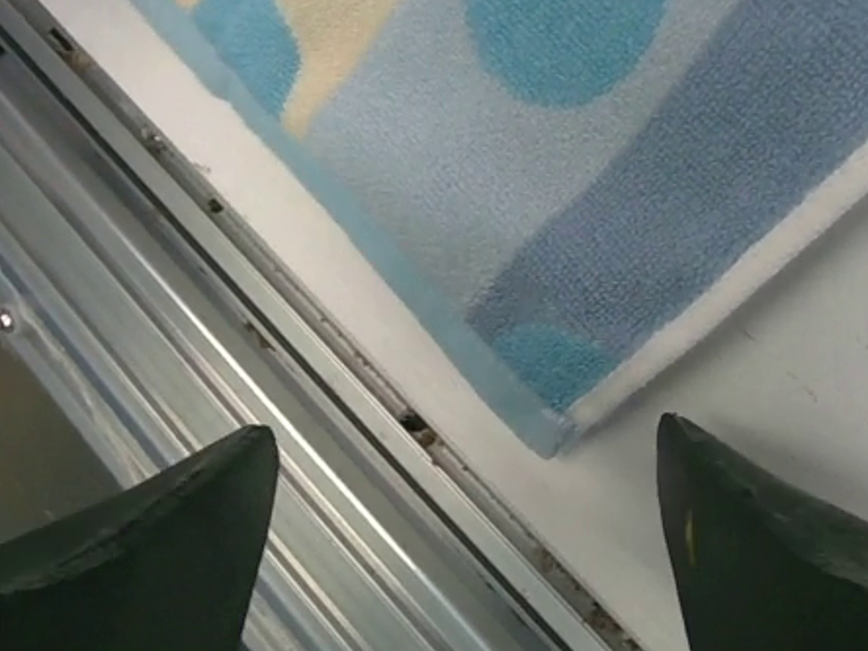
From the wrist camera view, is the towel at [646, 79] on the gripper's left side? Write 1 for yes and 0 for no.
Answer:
0
